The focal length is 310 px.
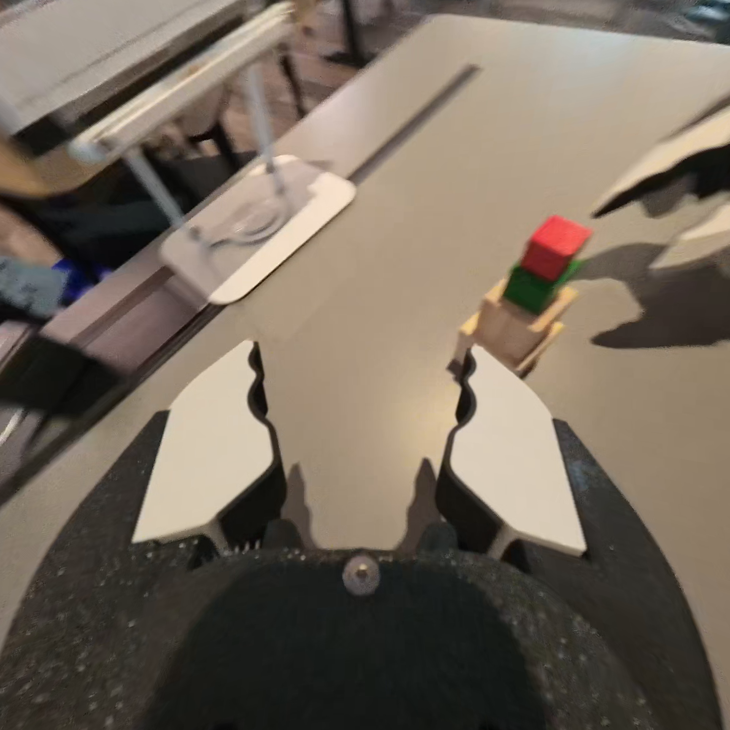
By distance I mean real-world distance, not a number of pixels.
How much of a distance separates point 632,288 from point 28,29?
463mm

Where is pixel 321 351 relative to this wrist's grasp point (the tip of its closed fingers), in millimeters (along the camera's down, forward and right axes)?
(-4, 154, -42)

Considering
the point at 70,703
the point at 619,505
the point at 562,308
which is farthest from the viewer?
the point at 562,308

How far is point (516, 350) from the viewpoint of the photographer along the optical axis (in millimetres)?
204

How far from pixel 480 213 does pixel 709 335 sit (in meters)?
0.230

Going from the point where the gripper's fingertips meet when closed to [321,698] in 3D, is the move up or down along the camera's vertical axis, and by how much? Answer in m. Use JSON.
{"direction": "down", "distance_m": 0.051}

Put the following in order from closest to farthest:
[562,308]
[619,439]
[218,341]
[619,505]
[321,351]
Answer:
1. [619,505]
2. [562,308]
3. [619,439]
4. [321,351]
5. [218,341]

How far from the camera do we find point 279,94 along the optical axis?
6.728ft

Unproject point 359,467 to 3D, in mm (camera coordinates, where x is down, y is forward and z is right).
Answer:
(82, 246, -4)

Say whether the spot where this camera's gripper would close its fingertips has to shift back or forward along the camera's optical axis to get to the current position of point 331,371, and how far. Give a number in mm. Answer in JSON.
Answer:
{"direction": "forward", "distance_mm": 144}

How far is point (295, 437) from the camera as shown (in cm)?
26.5

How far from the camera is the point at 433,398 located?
0.261m

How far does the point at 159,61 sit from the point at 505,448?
0.334 metres

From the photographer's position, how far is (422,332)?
29.0 cm

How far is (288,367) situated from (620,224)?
360 millimetres

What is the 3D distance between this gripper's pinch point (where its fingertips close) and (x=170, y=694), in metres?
0.119

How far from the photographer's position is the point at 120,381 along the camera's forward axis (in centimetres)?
31.8

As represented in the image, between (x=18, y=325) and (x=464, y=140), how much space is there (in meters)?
0.538

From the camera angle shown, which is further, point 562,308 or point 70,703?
point 562,308

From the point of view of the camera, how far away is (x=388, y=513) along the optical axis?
22.8cm

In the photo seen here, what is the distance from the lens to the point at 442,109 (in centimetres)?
43.6

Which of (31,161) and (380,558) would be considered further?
(31,161)

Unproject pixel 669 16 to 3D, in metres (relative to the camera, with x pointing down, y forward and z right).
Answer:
(-1.942, 1.709, 1.700)

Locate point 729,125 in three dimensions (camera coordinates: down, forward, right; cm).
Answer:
(-15.2, 19.4, 23.1)

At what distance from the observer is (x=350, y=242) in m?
0.353

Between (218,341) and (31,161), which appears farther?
(218,341)

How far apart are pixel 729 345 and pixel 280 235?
0.436 metres
